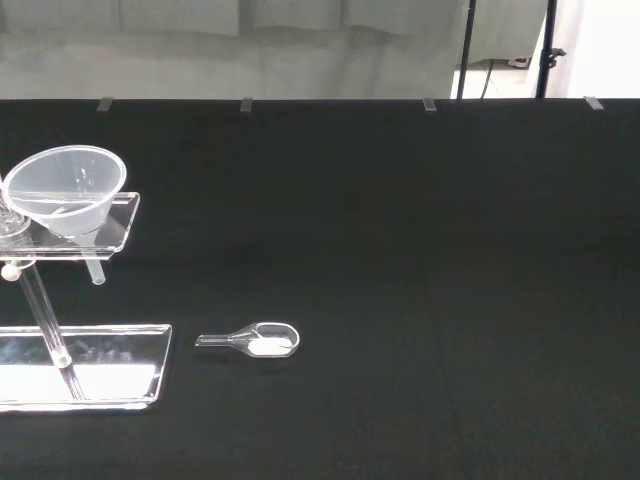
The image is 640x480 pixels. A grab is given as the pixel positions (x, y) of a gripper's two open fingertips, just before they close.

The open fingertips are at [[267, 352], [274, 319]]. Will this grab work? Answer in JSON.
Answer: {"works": true}

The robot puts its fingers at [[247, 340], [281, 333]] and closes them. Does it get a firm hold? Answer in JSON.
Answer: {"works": false, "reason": "too_narrow"}

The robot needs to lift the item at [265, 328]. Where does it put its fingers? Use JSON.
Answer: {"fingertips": [[264, 353], [265, 320]]}

